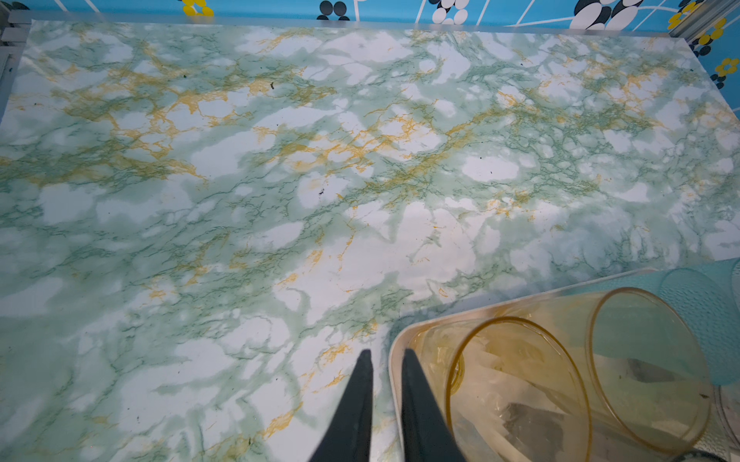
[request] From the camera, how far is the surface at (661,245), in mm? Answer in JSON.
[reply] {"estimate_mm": 369}
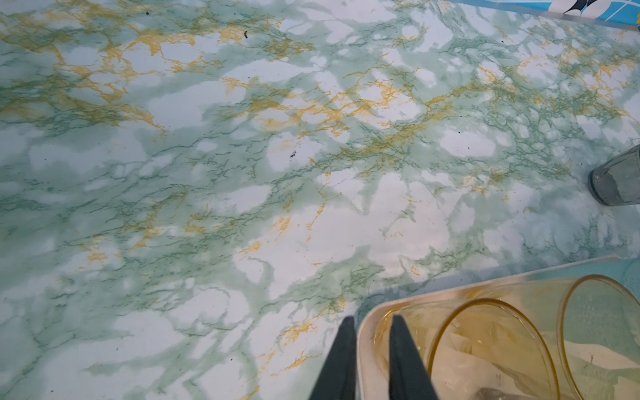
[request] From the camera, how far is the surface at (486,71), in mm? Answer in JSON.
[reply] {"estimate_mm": 401}
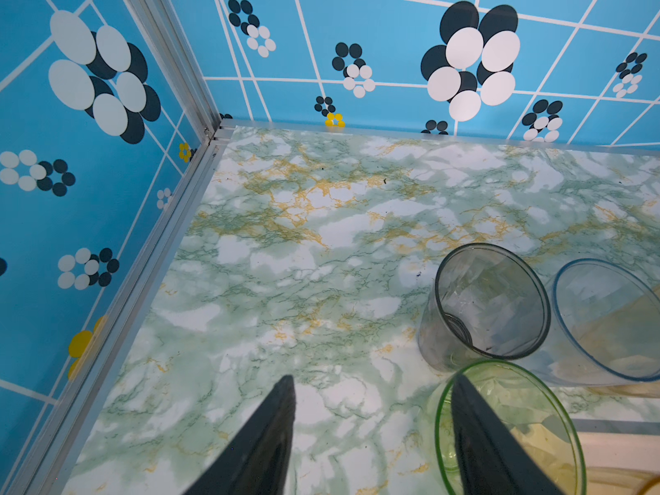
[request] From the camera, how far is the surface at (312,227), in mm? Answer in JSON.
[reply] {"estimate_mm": 409}
